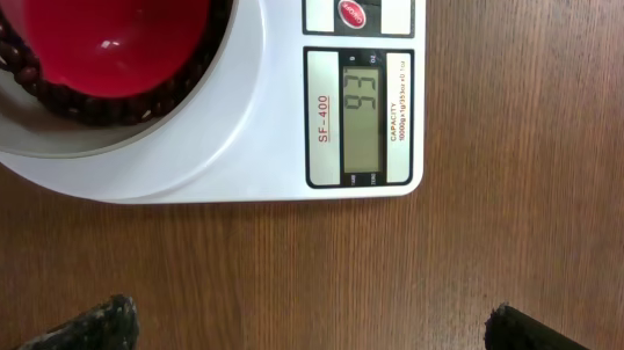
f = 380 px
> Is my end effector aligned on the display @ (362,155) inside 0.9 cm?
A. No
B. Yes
A. No
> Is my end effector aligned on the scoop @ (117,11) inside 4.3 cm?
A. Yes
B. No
B. No
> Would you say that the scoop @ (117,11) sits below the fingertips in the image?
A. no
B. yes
A. no
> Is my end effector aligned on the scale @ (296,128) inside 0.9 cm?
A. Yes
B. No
B. No
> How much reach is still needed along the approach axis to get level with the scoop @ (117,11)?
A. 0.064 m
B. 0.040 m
A. 0.064 m
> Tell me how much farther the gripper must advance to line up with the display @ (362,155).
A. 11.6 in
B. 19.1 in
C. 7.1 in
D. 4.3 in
D. 4.3 in
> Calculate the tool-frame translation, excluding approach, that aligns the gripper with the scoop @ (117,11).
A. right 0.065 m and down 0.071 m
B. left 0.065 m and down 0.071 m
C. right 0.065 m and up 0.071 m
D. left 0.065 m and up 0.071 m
D. left 0.065 m and up 0.071 m
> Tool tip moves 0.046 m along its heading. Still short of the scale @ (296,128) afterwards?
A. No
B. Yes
B. Yes
